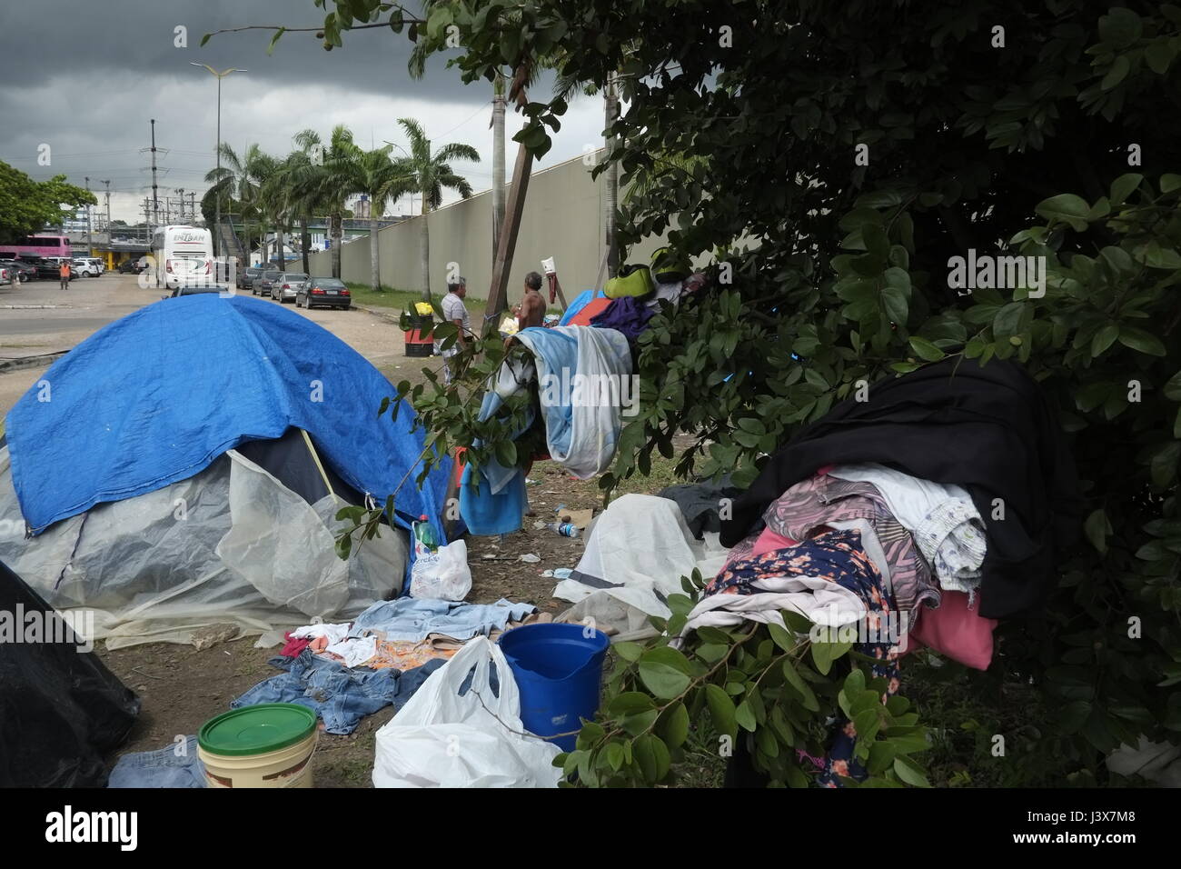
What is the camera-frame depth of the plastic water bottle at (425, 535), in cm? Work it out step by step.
Edge pixels: (421, 514), (431, 552)
Actual size across the view ≈ 25.0 cm
Size in the image = √((431 − 421)² + (552 − 514)²) = 39 px
Focal length ≈ 890 px
Depth = focal length × actual size ÷ size in the image = 890 × 25.0 ÷ 39 = 570.5 cm
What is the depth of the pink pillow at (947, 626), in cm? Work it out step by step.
Edge pixels: (910, 633), (992, 659)
Actual size across the view ≈ 19.1 cm
Size in the image = √((992 − 910)² + (659 − 633)²) = 86 px
Depth = focal length × actual size ÷ size in the image = 890 × 19.1 ÷ 86 = 197.7 cm
